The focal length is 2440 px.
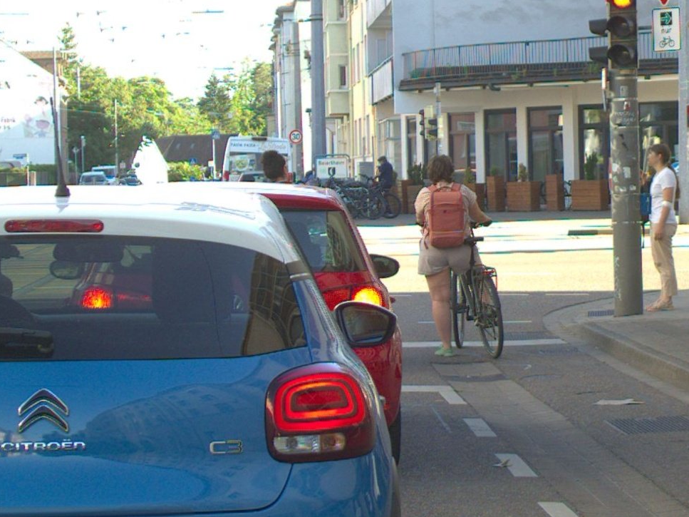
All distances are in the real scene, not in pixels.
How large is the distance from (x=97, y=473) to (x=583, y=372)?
43.7ft

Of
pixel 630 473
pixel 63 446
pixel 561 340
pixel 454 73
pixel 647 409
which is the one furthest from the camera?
pixel 454 73

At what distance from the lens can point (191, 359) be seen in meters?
5.71

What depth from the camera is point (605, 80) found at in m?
66.4

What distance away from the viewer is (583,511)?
11169 mm

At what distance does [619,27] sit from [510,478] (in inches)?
2465

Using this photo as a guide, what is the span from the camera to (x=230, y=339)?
19.1ft

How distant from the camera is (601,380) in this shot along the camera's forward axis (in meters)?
17.9

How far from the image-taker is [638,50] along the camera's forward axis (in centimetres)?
7397

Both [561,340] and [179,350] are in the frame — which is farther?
[561,340]

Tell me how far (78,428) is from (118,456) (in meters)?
0.11

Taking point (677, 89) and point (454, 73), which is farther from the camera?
point (454, 73)

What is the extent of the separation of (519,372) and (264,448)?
13.4m

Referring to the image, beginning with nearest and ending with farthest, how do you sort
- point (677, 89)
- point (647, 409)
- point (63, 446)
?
point (63, 446)
point (647, 409)
point (677, 89)

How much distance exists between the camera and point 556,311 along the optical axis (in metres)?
25.3

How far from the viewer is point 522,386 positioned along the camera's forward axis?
18.0 m

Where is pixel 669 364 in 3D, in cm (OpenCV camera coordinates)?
(242, 78, 1818)

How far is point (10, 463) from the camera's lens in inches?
223

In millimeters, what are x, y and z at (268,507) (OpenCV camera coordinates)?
(-175, 571, 5665)

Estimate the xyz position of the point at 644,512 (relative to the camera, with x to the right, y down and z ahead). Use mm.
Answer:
(1376, 1157, 11199)

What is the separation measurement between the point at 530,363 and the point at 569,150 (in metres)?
51.9

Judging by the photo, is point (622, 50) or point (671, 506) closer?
point (671, 506)

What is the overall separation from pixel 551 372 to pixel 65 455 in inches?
534
